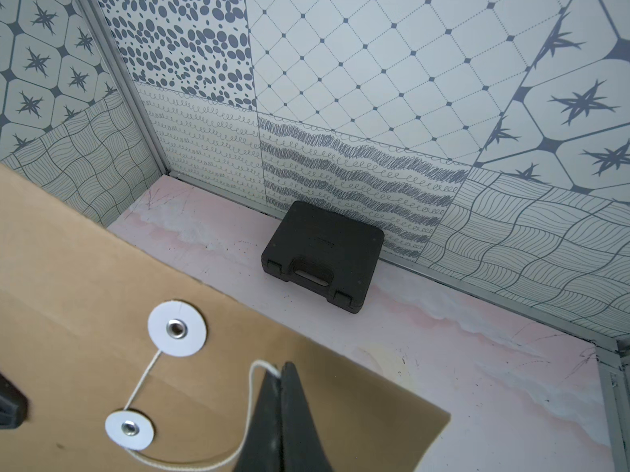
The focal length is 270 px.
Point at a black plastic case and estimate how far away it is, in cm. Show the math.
Position in the image: (321, 252)
Edge pixels: (277, 230), (372, 274)
Size in the image = sqrt((372 - 277)^2 + (274 - 230)^2) = 105 px
Actual size ≈ 22.5 cm
Distance = focal length * actual size / size in the image = 270 * 22.5 / 105 = 57.9 cm
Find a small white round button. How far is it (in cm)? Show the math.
Position in the image: (129, 427)
Edge pixels: (105, 423), (153, 435)
Size in the image = sqrt((153 - 105)^2 + (435 - 423)^2) = 49 px
Actual size ≈ 2.4 cm
Distance = focal length * actual size / size in the image = 270 * 2.4 / 49 = 13.2 cm
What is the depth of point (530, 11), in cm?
30.3
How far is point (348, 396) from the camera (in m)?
0.108
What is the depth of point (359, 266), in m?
0.566
